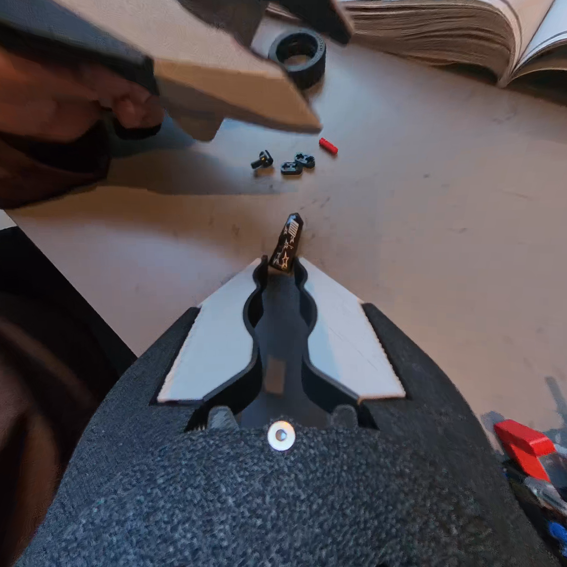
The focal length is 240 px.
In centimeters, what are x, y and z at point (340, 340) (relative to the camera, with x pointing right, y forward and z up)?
(1.9, 8.0, -1.9)

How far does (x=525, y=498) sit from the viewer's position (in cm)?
10.5

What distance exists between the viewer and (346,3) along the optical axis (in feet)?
0.556

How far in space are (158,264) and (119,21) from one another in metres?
0.121

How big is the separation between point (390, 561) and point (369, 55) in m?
0.265

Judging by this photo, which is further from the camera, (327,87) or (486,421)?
(327,87)

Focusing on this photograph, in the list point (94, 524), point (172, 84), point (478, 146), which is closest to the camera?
point (94, 524)

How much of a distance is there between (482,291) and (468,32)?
0.161 meters

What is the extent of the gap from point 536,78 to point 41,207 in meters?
0.372

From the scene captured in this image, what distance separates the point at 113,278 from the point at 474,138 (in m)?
0.263

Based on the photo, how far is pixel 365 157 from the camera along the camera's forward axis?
16.4 cm

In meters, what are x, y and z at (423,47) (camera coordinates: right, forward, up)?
(0.097, 0.165, 0.164)

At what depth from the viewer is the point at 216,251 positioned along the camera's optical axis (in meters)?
0.163

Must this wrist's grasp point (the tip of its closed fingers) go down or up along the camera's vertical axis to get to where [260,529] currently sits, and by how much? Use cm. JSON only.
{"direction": "down", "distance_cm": 5.5}

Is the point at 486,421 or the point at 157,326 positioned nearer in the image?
the point at 486,421

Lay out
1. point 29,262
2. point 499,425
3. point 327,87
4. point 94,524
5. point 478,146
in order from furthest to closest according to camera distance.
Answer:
point 29,262
point 327,87
point 478,146
point 499,425
point 94,524

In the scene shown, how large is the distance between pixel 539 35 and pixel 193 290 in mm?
266

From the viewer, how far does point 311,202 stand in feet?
0.532

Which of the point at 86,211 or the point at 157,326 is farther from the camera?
the point at 86,211

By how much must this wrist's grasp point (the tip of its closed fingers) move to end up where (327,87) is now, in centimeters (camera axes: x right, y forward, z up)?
(3.4, 2.8, 13.5)

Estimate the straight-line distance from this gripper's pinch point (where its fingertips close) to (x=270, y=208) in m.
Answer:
0.041

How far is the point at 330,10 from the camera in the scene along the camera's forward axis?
0.322 ft

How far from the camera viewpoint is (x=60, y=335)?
243 millimetres

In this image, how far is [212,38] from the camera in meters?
0.080

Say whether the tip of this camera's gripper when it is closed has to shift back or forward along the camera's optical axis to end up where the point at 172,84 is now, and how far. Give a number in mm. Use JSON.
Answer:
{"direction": "back", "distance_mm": 70}

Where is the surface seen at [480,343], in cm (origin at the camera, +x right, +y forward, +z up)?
(10.8, 13.1, -3.3)

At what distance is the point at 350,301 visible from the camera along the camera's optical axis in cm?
9.8
